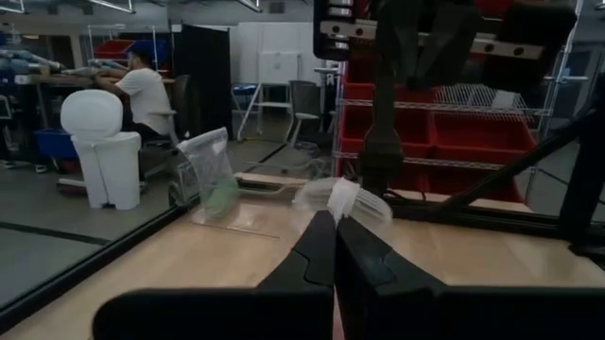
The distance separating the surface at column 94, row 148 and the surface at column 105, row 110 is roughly 0.3 m.
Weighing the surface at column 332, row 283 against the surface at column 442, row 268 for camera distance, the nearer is the surface at column 332, row 283.
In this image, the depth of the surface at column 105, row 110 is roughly 2.1 m.
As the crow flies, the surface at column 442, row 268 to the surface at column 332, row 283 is 0.5 m.
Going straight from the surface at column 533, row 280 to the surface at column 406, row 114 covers 1.6 m.
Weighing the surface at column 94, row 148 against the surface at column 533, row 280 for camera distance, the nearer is the surface at column 533, row 280.
